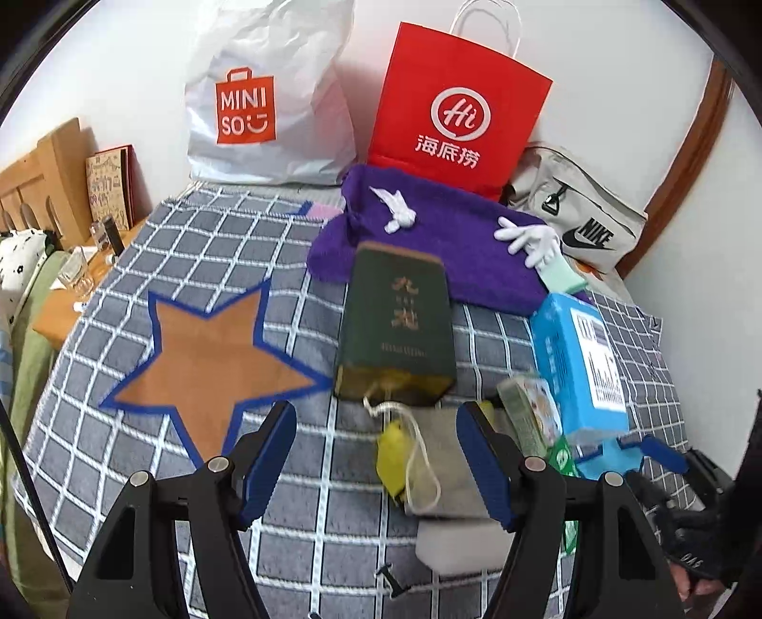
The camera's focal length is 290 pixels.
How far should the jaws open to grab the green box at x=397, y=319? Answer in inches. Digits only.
3.1
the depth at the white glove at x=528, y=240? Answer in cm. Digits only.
37.7
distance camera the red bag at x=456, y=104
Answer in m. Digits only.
0.303
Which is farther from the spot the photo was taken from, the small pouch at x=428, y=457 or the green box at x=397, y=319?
green box
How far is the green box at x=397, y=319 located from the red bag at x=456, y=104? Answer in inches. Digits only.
13.2
